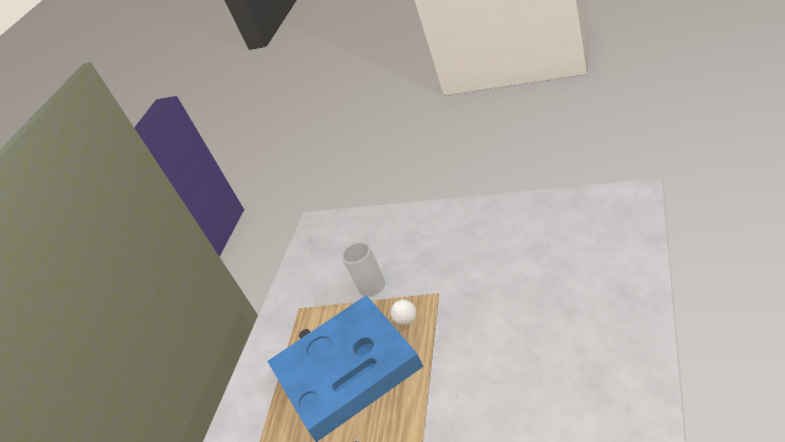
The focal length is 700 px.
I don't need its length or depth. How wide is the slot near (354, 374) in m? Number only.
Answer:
0.02
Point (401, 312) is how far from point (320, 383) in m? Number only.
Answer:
0.17
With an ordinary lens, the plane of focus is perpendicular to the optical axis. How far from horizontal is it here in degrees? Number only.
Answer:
51
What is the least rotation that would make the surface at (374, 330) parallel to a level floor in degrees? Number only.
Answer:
0
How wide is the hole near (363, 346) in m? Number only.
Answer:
0.04
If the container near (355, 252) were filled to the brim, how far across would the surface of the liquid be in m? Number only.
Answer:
0.05
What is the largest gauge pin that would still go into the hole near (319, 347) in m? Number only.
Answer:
0.05
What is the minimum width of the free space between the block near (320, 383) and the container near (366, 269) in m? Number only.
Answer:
0.03
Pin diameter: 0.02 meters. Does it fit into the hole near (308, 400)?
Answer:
Yes.
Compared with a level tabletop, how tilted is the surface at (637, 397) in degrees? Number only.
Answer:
0
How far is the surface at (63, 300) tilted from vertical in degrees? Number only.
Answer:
0
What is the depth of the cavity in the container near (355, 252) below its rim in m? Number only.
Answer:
0.08
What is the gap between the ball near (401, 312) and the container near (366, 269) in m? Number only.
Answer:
0.07
